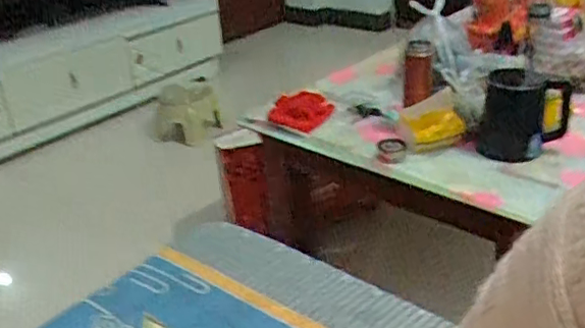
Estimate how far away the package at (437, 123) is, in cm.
129.2
